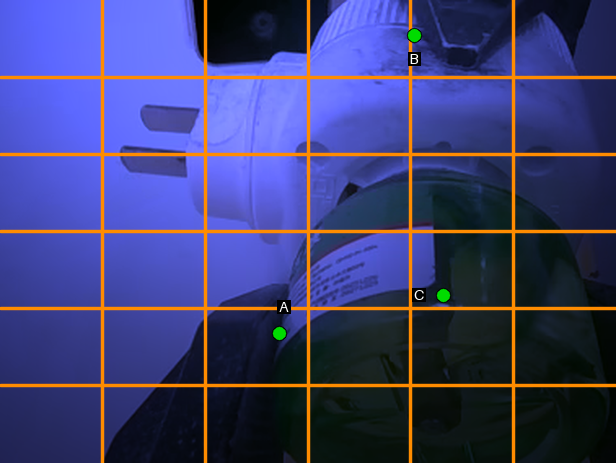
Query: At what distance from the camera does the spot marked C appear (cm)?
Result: About 6.9 centimeters
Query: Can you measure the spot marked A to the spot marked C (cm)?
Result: About 2.4 centimeters
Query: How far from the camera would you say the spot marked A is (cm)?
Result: About 8.3 centimeters
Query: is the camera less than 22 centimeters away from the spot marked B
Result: Yes
